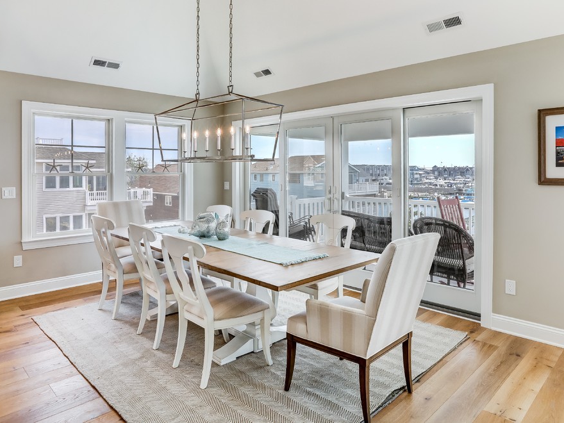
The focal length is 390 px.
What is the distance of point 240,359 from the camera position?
110 inches

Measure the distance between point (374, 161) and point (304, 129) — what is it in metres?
1.11

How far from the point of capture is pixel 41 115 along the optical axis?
4.44 m

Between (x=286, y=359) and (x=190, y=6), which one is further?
(x=190, y=6)

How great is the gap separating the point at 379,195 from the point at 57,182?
3669 mm

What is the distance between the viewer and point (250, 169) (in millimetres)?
5737

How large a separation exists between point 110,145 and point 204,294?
3384 millimetres

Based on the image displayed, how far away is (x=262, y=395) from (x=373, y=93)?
3.08 meters

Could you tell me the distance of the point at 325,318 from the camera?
6.95 ft

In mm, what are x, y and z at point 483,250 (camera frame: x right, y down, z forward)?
(1736, 334, 3318)

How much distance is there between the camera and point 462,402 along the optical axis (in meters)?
2.25

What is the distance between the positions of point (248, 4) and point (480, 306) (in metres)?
3.76

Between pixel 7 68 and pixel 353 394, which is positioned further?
pixel 7 68

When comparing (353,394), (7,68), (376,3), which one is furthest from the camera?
(7,68)

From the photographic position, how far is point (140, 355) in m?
2.87

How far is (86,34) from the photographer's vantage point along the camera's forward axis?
4.16 metres

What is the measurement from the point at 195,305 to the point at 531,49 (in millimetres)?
3156

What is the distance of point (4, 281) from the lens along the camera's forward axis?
167 inches

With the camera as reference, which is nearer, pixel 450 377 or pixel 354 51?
pixel 450 377

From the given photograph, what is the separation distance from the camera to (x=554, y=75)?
2.90 m

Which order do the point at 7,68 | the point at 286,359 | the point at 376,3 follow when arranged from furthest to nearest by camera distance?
the point at 7,68, the point at 376,3, the point at 286,359

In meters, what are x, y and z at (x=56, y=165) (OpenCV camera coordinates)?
(-2.60, -0.53, 4.57)

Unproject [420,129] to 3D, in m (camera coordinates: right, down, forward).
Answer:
(1.37, -0.81, 3.83)
